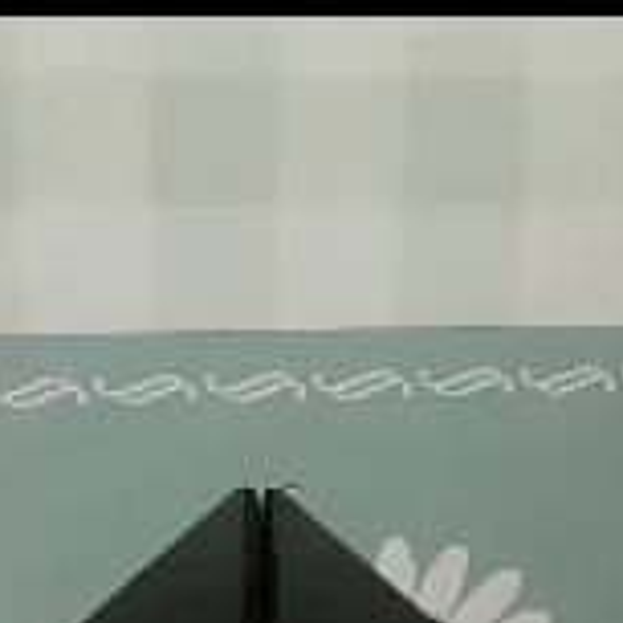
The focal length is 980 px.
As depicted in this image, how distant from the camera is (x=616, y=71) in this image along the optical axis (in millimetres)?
322

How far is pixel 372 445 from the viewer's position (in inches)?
12.80

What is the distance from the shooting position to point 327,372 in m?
0.321

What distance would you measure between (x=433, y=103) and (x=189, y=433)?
131 millimetres

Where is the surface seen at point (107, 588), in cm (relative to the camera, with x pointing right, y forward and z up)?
(-6.8, 31.8, -9.2)

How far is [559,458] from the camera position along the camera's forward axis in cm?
33.5

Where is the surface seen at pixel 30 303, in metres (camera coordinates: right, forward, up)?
(-0.088, 0.305, 0.003)

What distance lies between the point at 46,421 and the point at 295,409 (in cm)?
8.0

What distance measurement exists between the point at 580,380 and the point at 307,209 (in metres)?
0.109

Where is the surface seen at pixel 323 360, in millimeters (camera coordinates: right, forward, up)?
(4, 321, -16)

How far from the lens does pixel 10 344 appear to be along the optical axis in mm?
305

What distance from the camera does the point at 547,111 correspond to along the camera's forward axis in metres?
0.320

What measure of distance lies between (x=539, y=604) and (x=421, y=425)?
0.259 feet

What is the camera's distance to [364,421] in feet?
1.064

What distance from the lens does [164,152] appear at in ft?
1.003

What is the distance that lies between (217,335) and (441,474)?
0.089 m

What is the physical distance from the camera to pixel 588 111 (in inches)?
12.70
